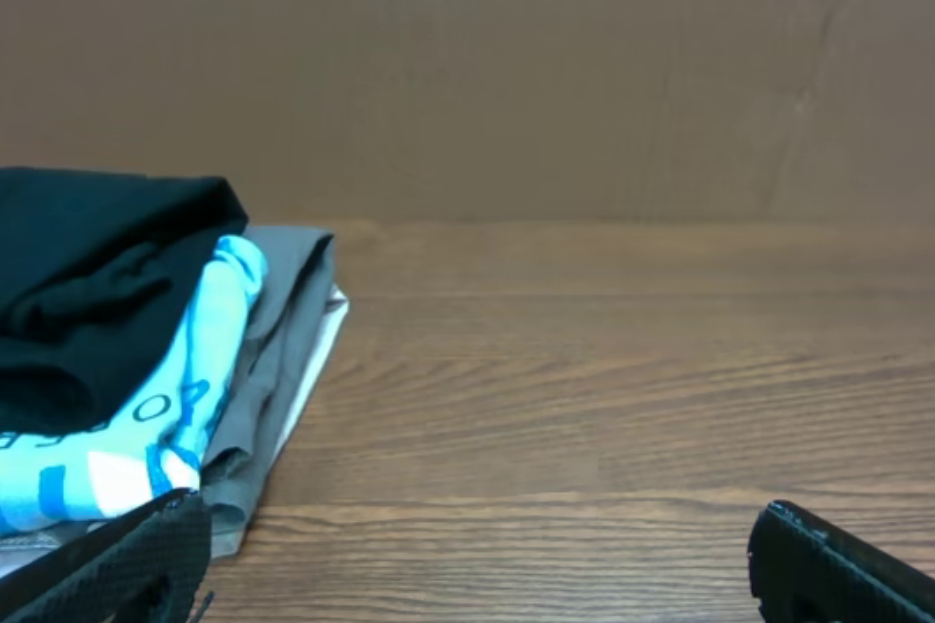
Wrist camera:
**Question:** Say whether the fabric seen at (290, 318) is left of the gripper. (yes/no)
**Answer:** yes

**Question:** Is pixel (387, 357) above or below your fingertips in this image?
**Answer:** above

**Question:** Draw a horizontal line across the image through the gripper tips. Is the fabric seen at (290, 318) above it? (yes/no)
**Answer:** yes

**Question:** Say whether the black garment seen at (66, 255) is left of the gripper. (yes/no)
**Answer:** yes

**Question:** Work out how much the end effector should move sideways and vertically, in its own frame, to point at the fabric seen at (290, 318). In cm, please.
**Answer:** 12.6 cm to the left, 9.0 cm down

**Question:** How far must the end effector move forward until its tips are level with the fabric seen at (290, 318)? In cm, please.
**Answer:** 26.1 cm

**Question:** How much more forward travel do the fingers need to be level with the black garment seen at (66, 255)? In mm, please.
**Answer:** 180 mm

